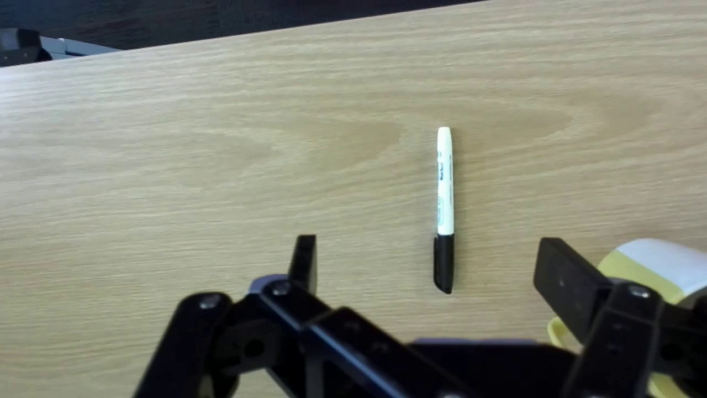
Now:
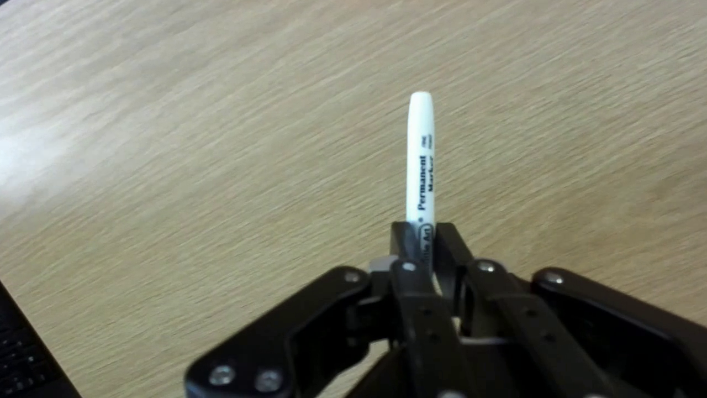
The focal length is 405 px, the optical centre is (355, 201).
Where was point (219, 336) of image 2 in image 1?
[14, 337]
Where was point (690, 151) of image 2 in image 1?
hidden
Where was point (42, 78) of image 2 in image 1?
out of view
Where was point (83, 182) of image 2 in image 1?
out of view
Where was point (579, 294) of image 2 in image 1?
on the gripper
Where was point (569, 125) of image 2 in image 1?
hidden
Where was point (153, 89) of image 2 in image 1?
[10, 165]
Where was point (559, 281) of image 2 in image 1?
on the gripper
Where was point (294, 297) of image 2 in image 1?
on the gripper
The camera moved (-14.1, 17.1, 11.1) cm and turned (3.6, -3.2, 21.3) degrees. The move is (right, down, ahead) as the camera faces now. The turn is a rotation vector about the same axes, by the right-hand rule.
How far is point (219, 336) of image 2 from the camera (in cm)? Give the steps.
In image 1: (14, 337)
Lens distortion: small
Without the rotation = (14, 337) rotated by (-3.6, 3.2, -21.3) degrees = (116, 470)
Parallax in y = 470 − 336 = 134 px
Pixels from centre = 470 − 201 = 269 px
Depth = (focal length × move down − pixels from centre × move ahead) / parallax = (405 × 17.1 − 269 × 11.1) / 134 = (6925.5 − 2985.9) / 134 = 3939.6 / 134 = 29.4 cm
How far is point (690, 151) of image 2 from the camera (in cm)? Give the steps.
In image 1: hidden, so can't triangulate
Depth by eye ≈ 25.2 cm
